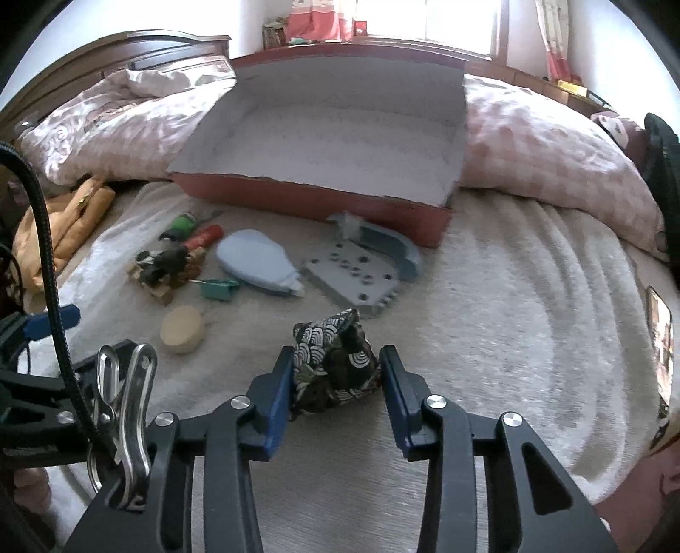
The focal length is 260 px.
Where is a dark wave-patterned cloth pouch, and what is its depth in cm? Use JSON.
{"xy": [336, 369], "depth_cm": 9.8}
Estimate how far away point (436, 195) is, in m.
0.210
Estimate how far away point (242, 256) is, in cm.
17.2
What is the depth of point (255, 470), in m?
0.096
